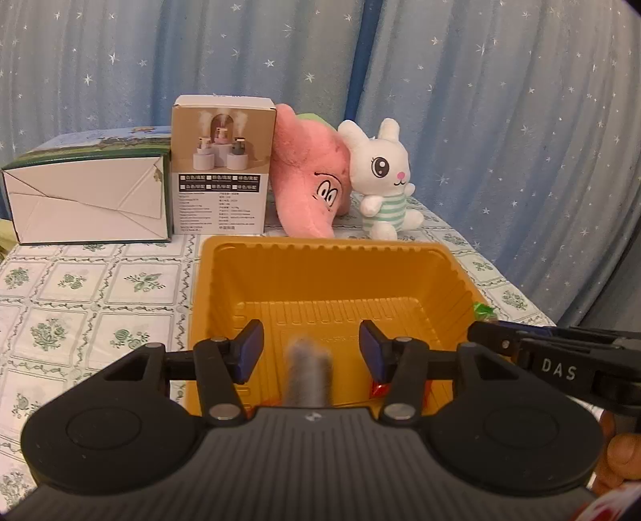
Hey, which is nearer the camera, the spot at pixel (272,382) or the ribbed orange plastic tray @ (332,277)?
spot at pixel (272,382)
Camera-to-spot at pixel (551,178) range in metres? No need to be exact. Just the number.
0.70
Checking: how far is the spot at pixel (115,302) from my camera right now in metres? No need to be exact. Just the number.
0.27
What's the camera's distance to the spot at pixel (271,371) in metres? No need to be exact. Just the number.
0.24
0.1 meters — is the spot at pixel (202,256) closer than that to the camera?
no
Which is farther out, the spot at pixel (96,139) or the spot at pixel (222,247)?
spot at pixel (96,139)
